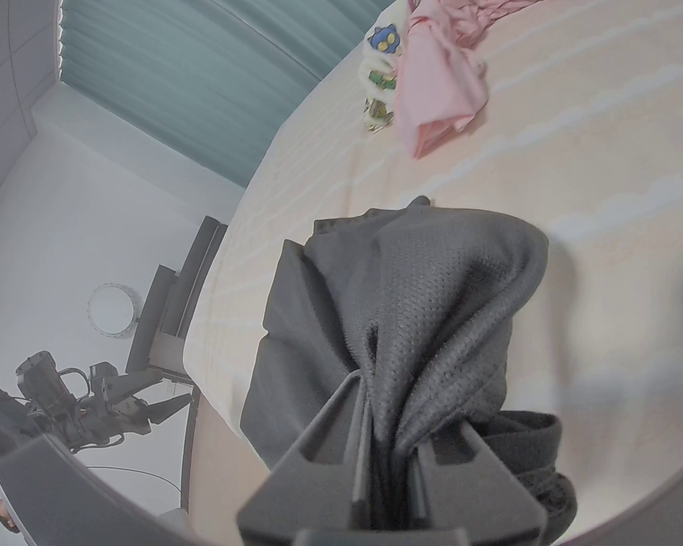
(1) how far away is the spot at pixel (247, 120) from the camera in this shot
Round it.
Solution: Close to 176 cm.
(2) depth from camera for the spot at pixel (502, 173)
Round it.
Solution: The depth is 13 cm.
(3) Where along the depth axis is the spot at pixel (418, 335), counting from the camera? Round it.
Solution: Roughly 8 cm from the viewpoint.
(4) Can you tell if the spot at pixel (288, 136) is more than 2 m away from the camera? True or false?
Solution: false
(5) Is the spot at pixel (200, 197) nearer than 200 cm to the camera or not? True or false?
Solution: false
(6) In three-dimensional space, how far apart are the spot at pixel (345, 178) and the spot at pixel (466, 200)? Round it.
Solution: Around 20 cm, point to point.
